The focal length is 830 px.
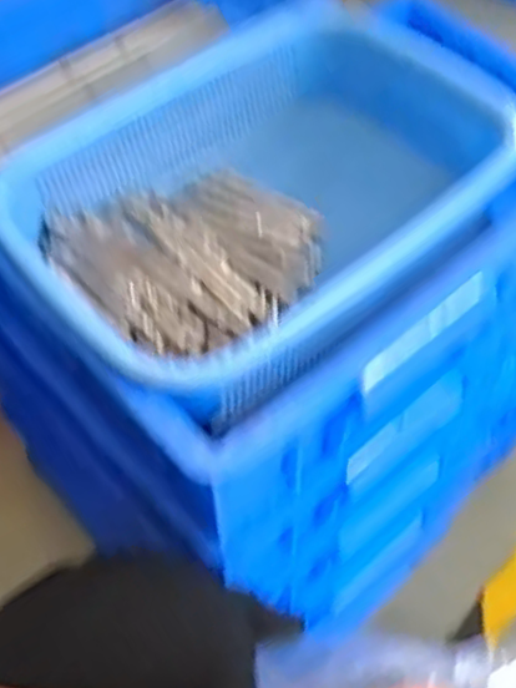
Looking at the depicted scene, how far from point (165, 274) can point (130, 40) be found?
26.7 centimetres

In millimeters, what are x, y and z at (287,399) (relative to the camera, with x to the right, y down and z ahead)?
(14, 26, 400)

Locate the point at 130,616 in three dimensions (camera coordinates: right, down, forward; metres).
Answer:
(-0.063, 0.135, 0.418)

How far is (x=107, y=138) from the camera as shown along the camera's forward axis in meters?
0.528

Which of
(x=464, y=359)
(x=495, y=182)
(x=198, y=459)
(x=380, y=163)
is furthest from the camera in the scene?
(x=380, y=163)

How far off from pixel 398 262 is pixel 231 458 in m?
0.136

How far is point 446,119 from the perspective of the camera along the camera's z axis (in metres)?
0.595

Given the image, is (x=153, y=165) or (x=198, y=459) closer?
(x=198, y=459)

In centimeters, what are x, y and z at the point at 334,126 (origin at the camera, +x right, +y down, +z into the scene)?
(5.5, -15.6, 59.2)

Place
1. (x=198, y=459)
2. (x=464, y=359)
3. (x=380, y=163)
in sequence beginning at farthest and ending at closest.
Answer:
(x=380, y=163), (x=464, y=359), (x=198, y=459)

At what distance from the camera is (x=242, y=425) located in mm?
392

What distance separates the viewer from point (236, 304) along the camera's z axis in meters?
0.473

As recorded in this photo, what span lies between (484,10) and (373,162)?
37.34 inches

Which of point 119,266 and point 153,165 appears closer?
point 119,266

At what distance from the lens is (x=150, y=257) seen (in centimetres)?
48.4

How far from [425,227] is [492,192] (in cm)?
5.3

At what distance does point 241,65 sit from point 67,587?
34.6cm

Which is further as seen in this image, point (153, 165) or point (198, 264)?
point (153, 165)

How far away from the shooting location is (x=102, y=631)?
16.39 inches

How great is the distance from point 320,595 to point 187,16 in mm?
468

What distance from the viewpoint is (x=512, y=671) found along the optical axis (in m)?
0.521

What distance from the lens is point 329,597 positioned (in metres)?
0.679

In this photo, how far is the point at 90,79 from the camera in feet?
2.122
